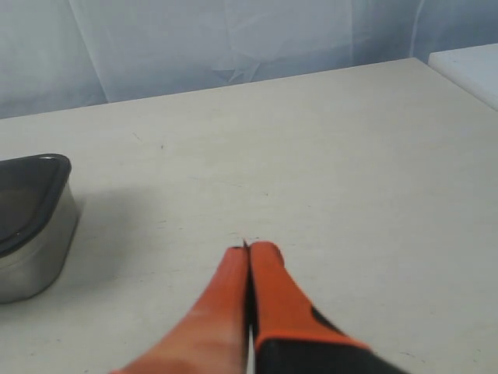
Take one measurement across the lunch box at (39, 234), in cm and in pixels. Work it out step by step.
Real size ≈ 13.5 cm
Edge pixels: (39, 155), (39, 293)
Size in pixels = 293 - 155 = 138 px
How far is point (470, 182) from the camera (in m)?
0.401
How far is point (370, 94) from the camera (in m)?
0.587
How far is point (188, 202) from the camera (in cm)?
42.1
